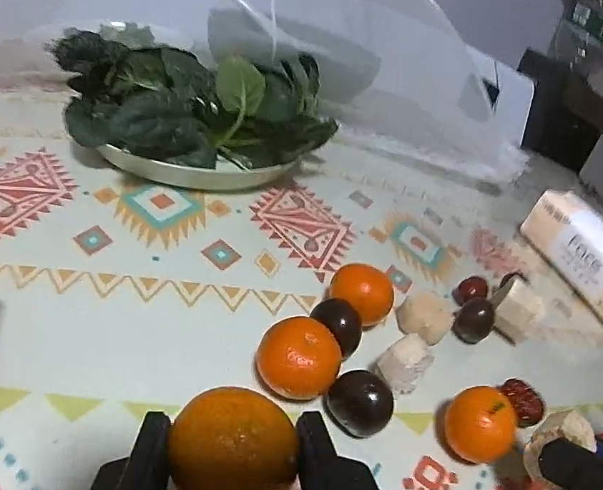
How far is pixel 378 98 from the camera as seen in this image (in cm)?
42.3

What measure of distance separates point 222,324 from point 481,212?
1.033 feet

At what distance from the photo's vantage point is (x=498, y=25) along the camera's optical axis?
1370mm

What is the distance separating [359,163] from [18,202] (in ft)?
0.93

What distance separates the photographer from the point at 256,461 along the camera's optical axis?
0.314ft

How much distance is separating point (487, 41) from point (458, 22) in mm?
146

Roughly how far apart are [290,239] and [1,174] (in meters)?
0.19

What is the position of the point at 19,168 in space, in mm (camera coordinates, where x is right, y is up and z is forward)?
(-182, 57, 244)

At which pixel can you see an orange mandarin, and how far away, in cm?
(234,451), 9.5 cm

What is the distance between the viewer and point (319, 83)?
0.35 m

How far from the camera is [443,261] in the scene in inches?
12.36

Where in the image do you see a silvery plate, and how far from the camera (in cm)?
[195,174], 26.3 cm

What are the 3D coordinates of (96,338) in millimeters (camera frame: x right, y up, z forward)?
(-87, -39, 170)

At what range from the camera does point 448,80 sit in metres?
0.44

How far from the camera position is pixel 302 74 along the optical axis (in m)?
0.34

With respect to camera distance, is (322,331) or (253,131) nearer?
(322,331)

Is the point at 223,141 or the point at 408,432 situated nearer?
the point at 408,432

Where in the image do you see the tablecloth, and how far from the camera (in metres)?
(109,283), 0.196 metres

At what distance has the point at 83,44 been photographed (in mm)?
266

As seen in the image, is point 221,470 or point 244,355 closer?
point 221,470
